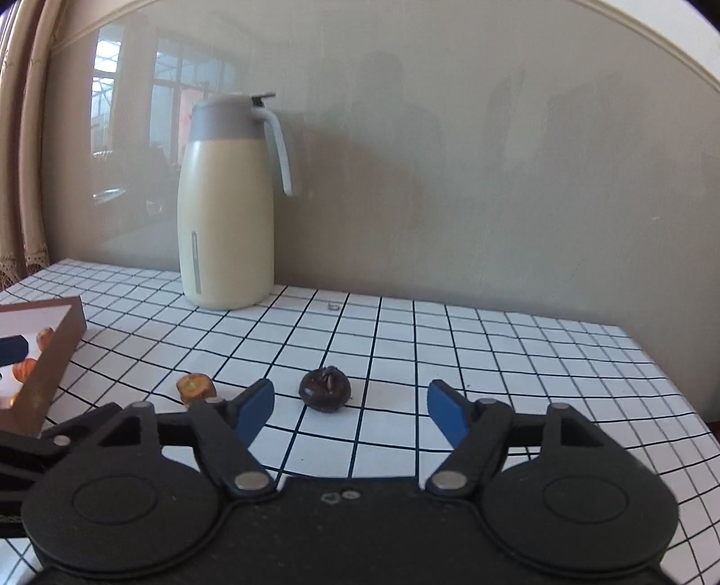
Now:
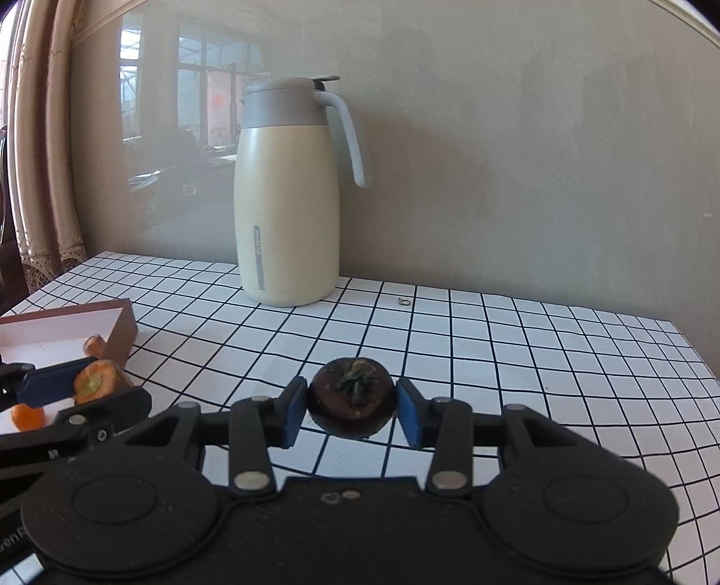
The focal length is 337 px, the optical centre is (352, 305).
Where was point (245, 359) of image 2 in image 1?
[177, 354]
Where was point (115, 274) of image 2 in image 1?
[73, 279]
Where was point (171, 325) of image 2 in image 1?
[116, 324]
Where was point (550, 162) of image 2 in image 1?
[482, 171]
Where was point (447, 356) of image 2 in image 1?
[370, 355]
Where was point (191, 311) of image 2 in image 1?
[136, 312]
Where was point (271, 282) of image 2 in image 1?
[207, 286]
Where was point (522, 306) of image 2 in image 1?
[455, 312]
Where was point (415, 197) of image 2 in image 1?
[348, 208]
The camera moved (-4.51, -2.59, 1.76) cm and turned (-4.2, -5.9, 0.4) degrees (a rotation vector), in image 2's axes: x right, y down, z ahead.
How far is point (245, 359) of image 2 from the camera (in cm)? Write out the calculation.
Match in image 1: (177, 354)
Lens distortion: too large to triangulate
Depth by eye ≈ 32.3 cm
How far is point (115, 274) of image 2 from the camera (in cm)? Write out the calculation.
Match in image 1: (73, 279)
Lens distortion: too large to triangulate
Depth by eye ≈ 49.2 cm
